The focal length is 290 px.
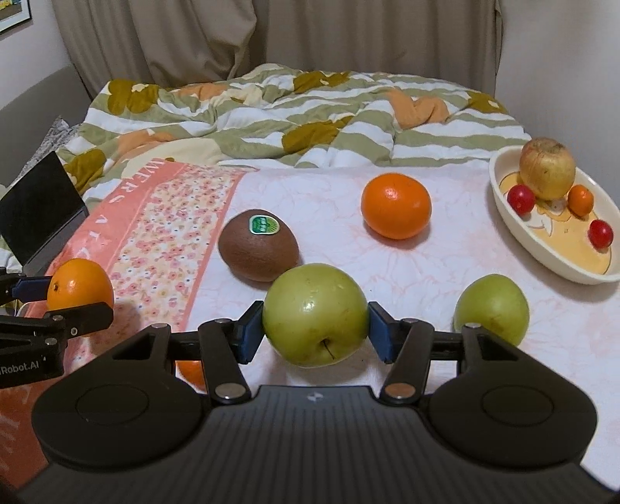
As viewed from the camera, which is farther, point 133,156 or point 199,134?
point 199,134

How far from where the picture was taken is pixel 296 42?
1.10 m

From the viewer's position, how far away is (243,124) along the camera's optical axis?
2.540 ft

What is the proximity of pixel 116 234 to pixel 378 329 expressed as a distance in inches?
11.24

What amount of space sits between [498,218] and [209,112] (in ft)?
2.83

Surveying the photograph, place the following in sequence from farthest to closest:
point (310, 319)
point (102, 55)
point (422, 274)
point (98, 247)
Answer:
1. point (102, 55)
2. point (98, 247)
3. point (422, 274)
4. point (310, 319)

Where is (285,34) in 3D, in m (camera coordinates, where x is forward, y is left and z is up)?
(1.061, 0.131, 0.918)

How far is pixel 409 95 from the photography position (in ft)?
2.66

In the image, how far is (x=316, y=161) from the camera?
0.56m

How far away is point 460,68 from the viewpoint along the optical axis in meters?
1.12

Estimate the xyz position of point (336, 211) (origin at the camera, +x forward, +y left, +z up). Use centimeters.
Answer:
(26.2, -2.1, 2.5)

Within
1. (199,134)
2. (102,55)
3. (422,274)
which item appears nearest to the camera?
(422,274)

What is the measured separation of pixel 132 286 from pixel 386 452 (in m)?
0.25

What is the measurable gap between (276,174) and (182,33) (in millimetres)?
1178

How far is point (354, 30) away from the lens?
104.7 centimetres

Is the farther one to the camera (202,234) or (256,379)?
(202,234)

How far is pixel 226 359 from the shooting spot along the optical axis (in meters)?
0.07

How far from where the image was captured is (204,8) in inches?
33.68

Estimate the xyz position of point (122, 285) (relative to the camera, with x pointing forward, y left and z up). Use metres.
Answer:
(0.220, 0.175, -0.042)

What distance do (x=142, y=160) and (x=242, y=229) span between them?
2.097 ft

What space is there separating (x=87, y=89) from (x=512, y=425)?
6.041 feet

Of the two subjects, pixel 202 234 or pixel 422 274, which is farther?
pixel 202 234

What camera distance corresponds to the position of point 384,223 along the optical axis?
0.716 feet
